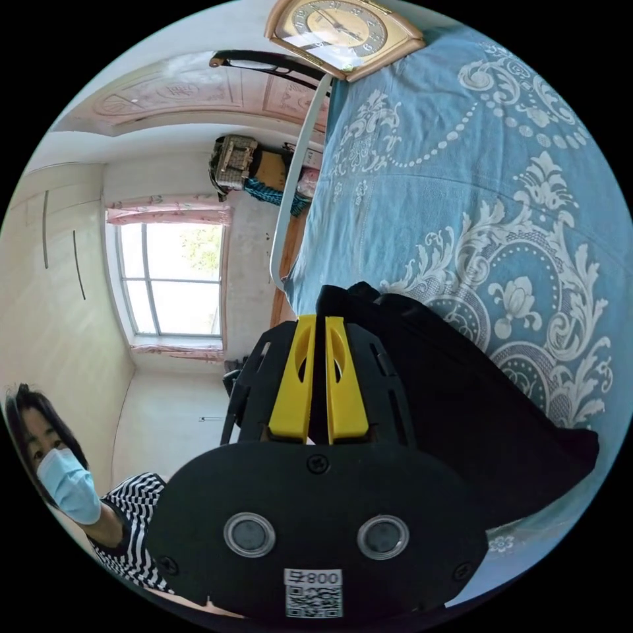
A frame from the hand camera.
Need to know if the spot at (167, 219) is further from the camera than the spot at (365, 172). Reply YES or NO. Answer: YES
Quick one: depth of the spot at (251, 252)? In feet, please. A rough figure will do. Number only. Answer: 9
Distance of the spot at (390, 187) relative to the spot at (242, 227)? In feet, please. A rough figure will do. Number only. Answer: 9
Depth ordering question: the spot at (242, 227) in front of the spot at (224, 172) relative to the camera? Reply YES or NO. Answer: NO
